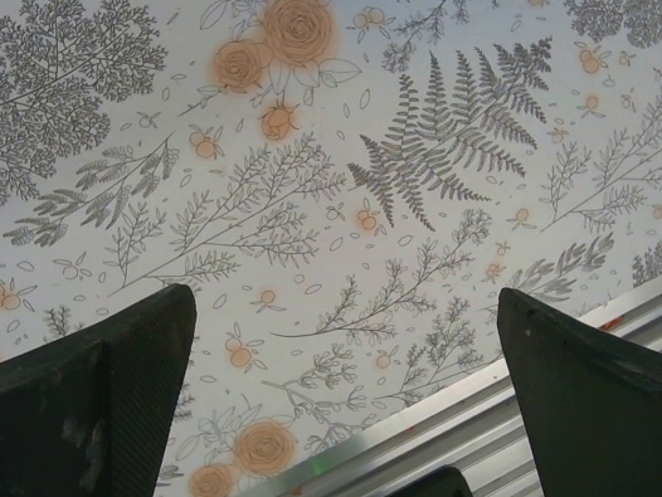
floral desk (x, y): column 446, row 183
the spot at column 93, row 71 depth value: 10.8 inches
measured distance the spot at column 631, row 262 to the spot at column 217, row 449: 12.5 inches
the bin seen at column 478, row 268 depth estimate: can't see any bin
